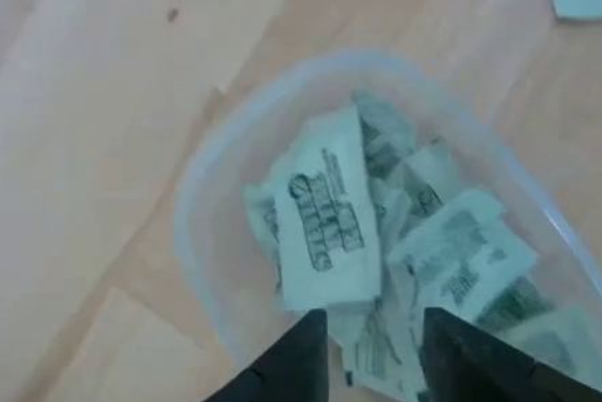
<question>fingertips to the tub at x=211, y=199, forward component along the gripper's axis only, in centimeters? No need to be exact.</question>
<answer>8 cm.</answer>
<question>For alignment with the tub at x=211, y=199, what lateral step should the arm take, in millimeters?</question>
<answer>Left by 59 mm.</answer>
